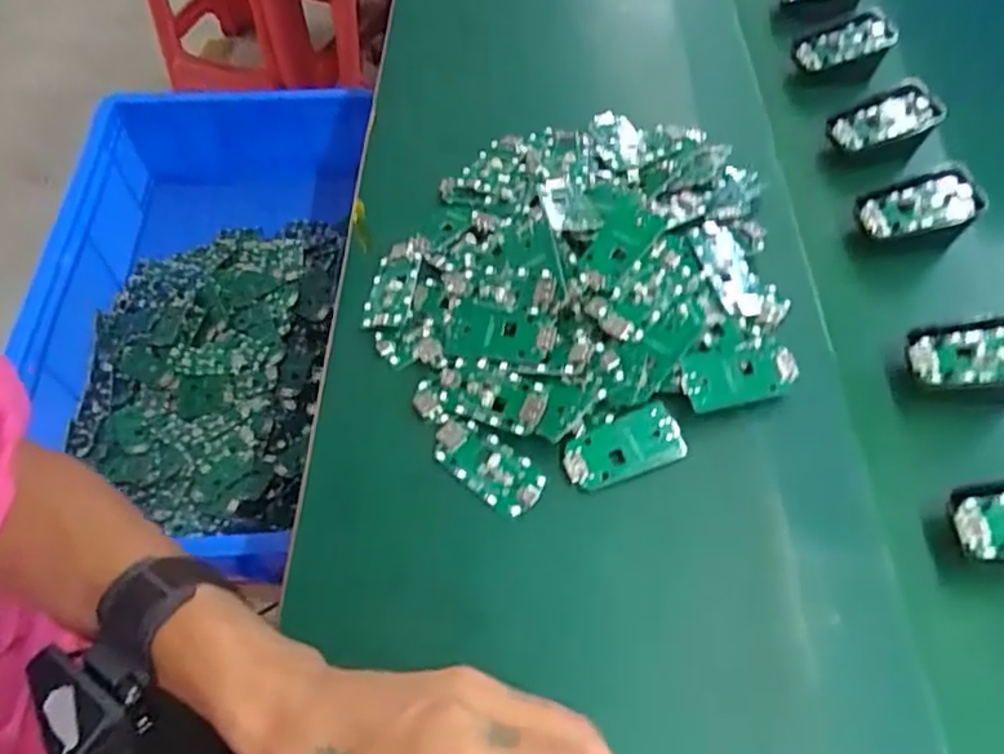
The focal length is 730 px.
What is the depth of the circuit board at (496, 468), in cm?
38.9
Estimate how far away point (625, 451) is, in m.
0.382
